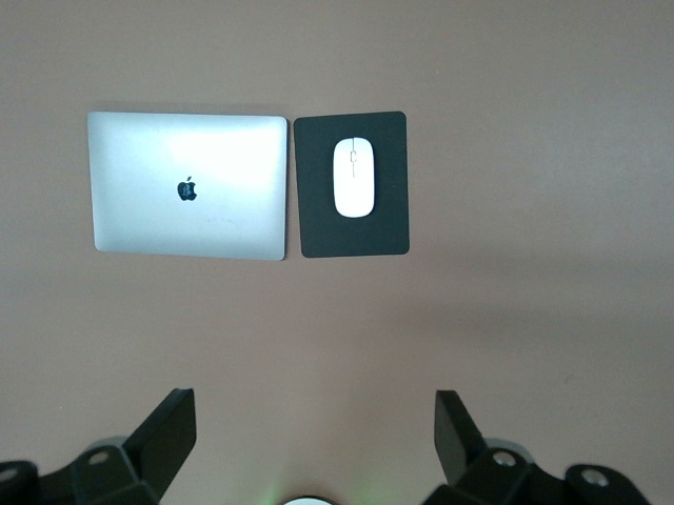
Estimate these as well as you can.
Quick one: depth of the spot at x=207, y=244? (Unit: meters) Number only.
0.631
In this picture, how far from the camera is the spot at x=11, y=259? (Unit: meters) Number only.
0.661
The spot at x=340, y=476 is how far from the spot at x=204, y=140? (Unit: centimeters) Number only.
58.7
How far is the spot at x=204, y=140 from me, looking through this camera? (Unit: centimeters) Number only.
60.4
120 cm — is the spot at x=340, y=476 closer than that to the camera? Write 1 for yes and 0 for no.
1
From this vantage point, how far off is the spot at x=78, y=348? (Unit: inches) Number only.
26.7
